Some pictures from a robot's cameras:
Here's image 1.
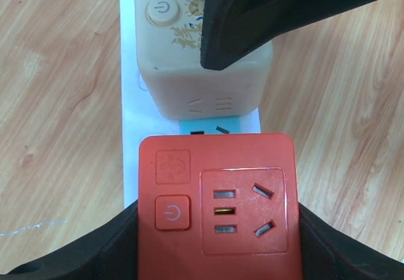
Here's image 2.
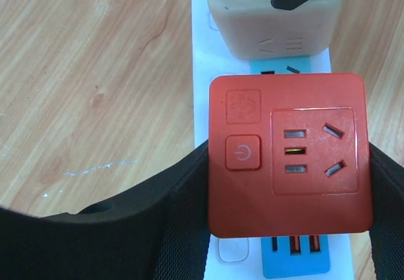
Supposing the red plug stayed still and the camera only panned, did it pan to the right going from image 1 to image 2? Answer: no
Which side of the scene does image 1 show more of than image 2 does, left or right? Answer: right
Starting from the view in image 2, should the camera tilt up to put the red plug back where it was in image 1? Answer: yes
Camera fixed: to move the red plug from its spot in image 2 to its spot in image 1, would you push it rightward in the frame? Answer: no
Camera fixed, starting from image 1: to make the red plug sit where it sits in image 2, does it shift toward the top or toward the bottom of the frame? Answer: toward the top
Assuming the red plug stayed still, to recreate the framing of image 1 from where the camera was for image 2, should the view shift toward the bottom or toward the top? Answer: toward the top
